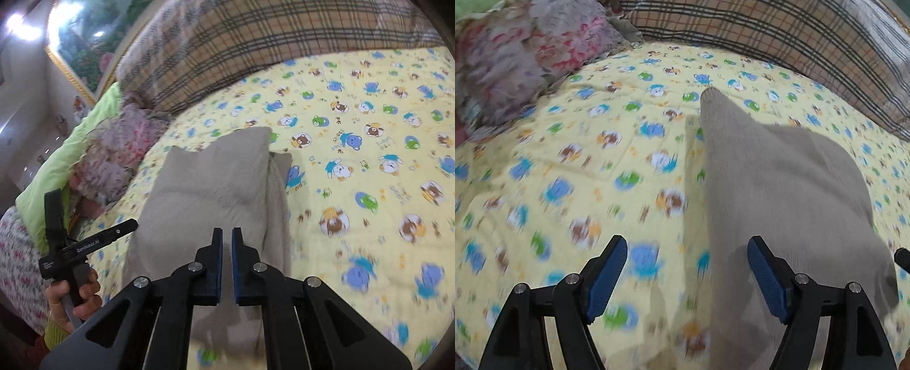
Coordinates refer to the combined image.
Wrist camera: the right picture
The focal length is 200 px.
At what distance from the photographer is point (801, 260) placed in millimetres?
128

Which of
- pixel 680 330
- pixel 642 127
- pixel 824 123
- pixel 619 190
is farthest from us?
pixel 824 123

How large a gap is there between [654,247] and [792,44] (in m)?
0.549

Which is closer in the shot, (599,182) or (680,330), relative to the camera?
(680,330)

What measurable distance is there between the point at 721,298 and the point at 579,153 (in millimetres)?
227

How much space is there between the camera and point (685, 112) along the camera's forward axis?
304 millimetres

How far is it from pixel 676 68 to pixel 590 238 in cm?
35.1

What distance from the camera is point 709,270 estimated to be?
0.175 metres

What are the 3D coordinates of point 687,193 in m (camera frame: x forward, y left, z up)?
(0.223, -0.005, -0.009)

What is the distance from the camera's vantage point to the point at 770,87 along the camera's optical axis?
36.3cm

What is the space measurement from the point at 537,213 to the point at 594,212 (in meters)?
0.068

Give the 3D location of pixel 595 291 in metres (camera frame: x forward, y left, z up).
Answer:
(0.066, 0.035, -0.042)

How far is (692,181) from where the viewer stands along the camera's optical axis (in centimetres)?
23.3

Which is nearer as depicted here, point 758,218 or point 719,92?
point 758,218

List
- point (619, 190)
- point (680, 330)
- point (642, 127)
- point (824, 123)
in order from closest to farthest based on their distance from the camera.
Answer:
point (680, 330)
point (619, 190)
point (642, 127)
point (824, 123)

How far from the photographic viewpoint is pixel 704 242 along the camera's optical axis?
0.628 ft

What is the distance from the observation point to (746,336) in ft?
0.316

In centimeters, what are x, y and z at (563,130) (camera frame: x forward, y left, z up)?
(24.9, 17.5, 7.8)

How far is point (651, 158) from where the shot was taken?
0.795ft

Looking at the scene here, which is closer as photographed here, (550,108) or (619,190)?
(619,190)

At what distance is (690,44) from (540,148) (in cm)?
43.3

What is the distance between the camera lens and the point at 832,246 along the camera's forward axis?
135 millimetres

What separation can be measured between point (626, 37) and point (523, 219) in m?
0.484
